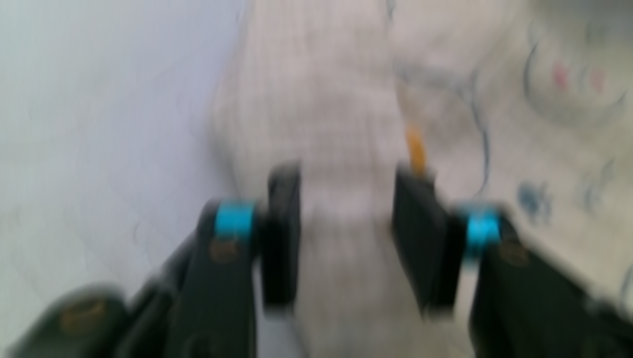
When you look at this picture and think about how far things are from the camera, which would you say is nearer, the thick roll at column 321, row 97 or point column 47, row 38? the thick roll at column 321, row 97
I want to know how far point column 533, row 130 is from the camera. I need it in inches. Roughly 6.0 inches.
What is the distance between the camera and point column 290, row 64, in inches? Depth: 4.4 inches.
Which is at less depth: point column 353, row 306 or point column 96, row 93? Should be point column 353, row 306.
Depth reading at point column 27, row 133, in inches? 5.5 inches.
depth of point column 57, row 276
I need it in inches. Close to 4.3 inches.
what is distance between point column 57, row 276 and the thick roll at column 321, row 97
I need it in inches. Estimated: 4.3 inches.
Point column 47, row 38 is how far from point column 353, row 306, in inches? I'd say 8.2 inches.
